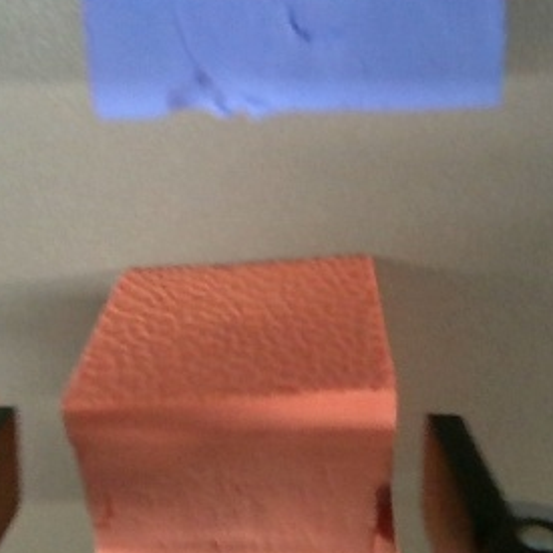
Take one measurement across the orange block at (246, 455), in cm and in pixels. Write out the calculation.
Physical span ≈ 5.4 cm
Endpoints: (79, 464), (393, 449)
Apparent span = √((393 − 79)² + (464 − 449)²) = 314 px
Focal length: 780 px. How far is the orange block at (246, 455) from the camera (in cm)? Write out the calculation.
Distance from the camera = focal length × physical span ÷ apparent span = 780 × 5.4 ÷ 314 = 13.4 cm
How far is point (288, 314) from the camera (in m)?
0.158
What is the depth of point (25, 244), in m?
0.186
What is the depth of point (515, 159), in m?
0.175
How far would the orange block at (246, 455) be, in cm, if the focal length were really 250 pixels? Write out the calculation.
Distance from the camera = focal length × physical span ÷ apparent span = 250 × 5.4 ÷ 314 = 4.3 cm
